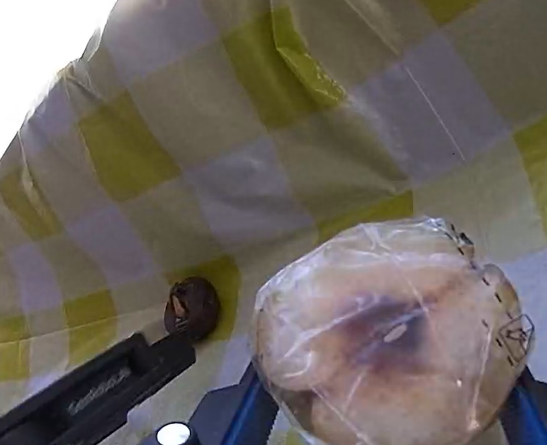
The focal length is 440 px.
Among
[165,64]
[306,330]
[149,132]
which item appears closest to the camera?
[306,330]

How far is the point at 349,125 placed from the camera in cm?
20.6

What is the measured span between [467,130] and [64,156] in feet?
0.769

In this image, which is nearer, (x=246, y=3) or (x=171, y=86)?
(x=246, y=3)

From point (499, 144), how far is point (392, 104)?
0.171 ft

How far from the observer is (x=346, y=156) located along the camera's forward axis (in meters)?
0.216

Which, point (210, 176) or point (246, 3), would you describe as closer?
point (246, 3)

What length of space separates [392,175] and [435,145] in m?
0.028

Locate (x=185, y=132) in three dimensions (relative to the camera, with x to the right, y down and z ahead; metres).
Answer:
(-0.048, -0.047, 0.229)

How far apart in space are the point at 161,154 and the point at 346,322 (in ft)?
0.574

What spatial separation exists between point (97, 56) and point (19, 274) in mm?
216

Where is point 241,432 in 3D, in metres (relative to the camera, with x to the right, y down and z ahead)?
(-0.009, 0.044, 0.087)

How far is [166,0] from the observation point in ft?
0.628

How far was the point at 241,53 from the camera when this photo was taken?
7.91 inches

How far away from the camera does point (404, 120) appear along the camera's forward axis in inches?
7.61

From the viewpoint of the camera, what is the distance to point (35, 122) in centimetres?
25.2

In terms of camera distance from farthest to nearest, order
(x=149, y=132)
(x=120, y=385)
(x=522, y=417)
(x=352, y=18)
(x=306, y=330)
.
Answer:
(x=149, y=132), (x=352, y=18), (x=120, y=385), (x=306, y=330), (x=522, y=417)

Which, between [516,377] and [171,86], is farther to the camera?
[171,86]

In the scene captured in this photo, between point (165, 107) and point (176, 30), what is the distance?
4.1cm

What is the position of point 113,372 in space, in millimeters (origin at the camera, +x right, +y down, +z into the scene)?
(-62, 52, 147)

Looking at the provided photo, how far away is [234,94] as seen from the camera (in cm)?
21.4

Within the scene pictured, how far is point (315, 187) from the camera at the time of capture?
0.228m

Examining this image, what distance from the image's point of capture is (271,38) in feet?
0.635
